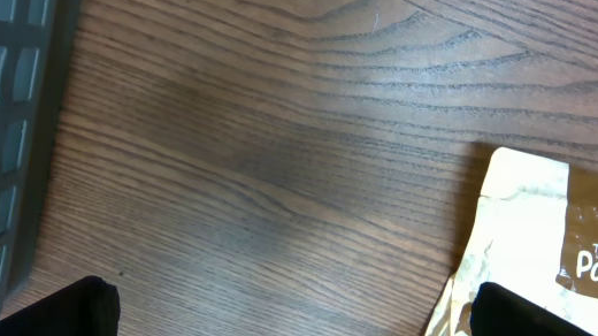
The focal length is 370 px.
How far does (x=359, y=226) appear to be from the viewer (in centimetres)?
23.9

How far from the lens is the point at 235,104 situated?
22.4 centimetres

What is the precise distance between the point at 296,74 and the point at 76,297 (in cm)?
16.8

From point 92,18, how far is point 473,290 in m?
0.29

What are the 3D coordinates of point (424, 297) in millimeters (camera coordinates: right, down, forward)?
(83, 86, 248)

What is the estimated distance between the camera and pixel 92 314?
0.282 feet

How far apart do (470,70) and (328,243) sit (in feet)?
0.44

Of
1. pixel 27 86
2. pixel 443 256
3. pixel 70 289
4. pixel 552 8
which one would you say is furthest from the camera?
pixel 443 256

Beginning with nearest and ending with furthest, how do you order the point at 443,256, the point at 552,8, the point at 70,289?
1. the point at 70,289
2. the point at 552,8
3. the point at 443,256

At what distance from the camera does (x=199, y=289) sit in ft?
0.83

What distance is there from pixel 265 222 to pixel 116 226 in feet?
0.33

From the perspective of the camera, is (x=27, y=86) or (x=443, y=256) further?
(x=443, y=256)

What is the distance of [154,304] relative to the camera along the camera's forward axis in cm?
25.8

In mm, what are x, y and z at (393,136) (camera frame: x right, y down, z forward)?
(57, -19, 225)

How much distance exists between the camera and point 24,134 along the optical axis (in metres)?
0.19

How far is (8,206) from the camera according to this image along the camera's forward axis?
0.629ft

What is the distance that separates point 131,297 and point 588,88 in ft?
1.04

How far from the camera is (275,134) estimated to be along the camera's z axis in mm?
228

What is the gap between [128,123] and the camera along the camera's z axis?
0.23 meters

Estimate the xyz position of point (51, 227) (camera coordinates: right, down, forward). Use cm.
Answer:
(-16.8, 4.0, 24.8)

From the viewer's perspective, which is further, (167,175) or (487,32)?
(167,175)

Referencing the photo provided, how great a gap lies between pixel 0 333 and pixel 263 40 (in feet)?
0.61

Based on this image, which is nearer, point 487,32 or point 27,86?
point 27,86
